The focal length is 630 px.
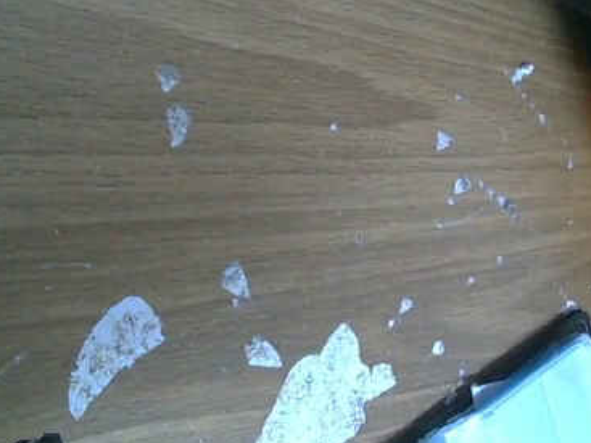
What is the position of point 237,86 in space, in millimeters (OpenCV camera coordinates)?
(-14, -33, 159)

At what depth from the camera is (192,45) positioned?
154 millimetres

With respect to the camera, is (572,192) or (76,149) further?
(572,192)

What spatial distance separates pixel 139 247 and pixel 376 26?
0.094 m

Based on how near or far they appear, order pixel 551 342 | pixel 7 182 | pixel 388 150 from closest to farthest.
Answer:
1. pixel 7 182
2. pixel 388 150
3. pixel 551 342

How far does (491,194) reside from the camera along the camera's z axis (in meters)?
0.203

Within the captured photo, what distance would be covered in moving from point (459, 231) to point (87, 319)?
0.112 metres

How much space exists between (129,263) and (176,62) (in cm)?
4.8

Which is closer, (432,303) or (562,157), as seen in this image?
(432,303)

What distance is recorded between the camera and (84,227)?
138mm

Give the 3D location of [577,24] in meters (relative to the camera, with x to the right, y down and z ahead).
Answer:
(0.108, -0.075, 0.236)

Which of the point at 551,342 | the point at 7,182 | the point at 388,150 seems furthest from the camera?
the point at 551,342

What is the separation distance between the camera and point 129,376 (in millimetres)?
139

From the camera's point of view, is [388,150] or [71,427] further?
[388,150]

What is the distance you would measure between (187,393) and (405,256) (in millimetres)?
73

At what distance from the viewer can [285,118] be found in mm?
165

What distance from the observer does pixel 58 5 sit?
0.139m

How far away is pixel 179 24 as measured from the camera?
0.153m

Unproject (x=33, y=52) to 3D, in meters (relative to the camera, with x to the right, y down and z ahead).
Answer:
(-0.054, -0.035, 0.136)

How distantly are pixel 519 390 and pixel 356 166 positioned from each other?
0.280 feet

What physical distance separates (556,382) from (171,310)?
0.416 ft

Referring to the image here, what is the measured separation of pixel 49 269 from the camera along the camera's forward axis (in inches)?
5.24

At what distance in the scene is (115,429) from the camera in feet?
0.447
